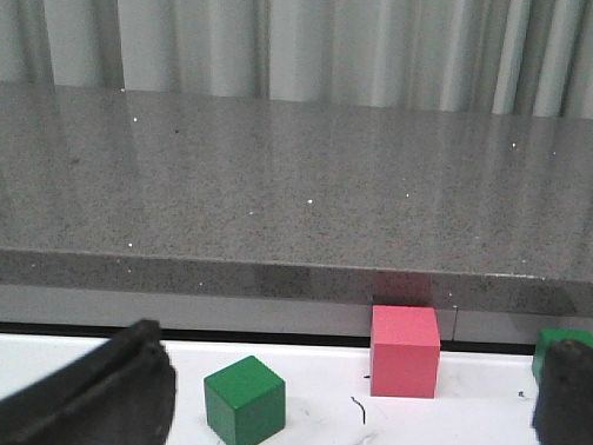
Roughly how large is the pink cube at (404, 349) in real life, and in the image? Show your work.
True size ≈ 8.2 cm
Endpoints: (403, 395), (406, 306)
Size in pixels = √((406 − 403)² + (395 − 306)²) = 89 px
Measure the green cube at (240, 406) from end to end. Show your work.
True size ≈ 7.2 cm
Endpoints: (208, 423), (284, 385)
Size in pixels = √((284 − 208)² + (423 − 385)²) = 85 px
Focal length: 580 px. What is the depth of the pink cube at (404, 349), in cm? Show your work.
Depth = focal length × true size / size in pixels = 580 × 8.2 / 89 = 53.4 cm
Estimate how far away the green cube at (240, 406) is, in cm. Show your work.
Depth = focal length × true size / size in pixels = 580 × 7.2 / 85 = 49.1 cm
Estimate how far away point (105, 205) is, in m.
0.642
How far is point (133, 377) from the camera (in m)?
0.088
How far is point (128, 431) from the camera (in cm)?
8.9
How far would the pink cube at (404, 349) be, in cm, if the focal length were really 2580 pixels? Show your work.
Depth = focal length × true size / size in pixels = 2580 × 8.2 / 89 = 237.7 cm
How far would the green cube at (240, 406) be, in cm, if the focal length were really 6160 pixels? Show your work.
Depth = focal length × true size / size in pixels = 6160 × 7.2 / 85 = 521.8 cm
